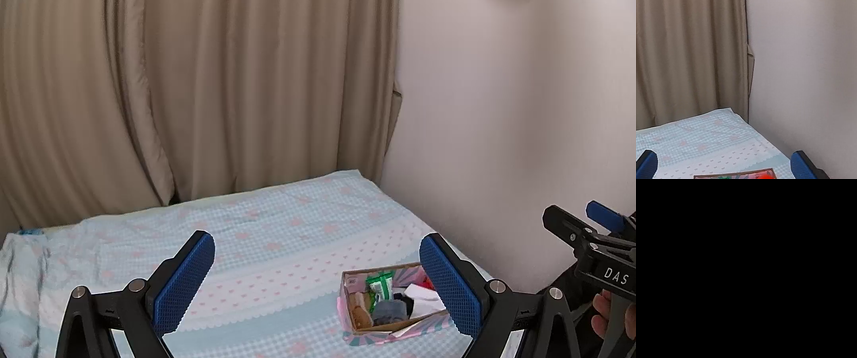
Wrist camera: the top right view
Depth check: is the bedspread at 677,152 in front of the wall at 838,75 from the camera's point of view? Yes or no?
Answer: no
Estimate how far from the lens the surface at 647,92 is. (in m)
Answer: about 0.884 metres
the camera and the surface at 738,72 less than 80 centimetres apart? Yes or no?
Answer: no
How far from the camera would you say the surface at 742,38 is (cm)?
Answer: about 101.9 centimetres
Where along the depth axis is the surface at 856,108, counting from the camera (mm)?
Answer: about 510 millimetres
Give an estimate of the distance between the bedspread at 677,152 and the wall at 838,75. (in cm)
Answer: about 86.2 centimetres
